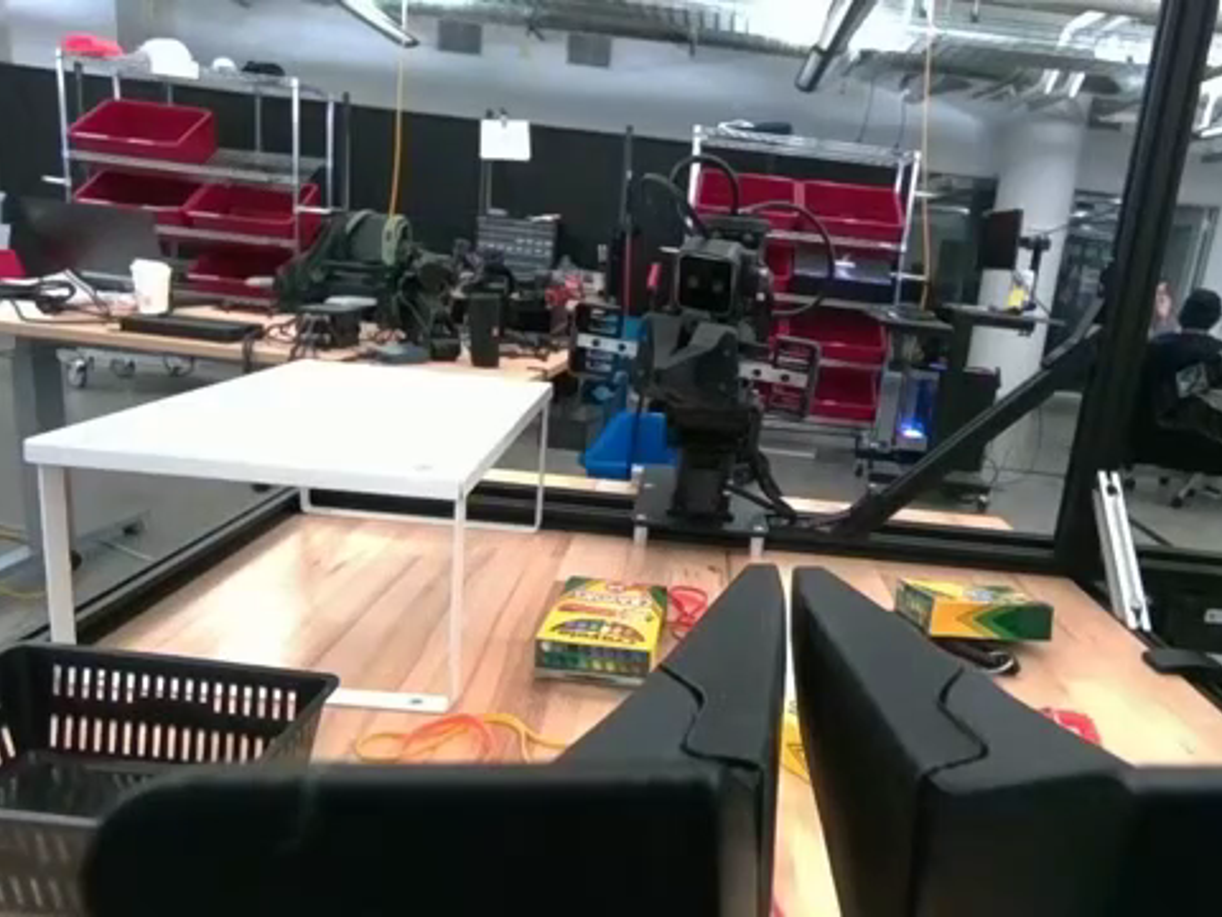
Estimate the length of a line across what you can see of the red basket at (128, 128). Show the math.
Actual span ≈ 55.5 cm
Edges: (78, 121), (215, 138)
Apparent span = √((215 − 78)² + (138 − 121)²) = 138 px
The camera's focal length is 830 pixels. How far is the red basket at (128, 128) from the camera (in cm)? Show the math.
Depth = focal length × actual span / apparent span = 830 × 55.5 / 138 = 333.8 cm
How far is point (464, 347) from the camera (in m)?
2.14
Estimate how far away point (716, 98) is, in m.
4.04
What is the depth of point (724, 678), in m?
0.07
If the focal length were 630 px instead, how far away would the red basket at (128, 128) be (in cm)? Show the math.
Depth = focal length × actual span / apparent span = 630 × 55.5 / 138 = 253.4 cm
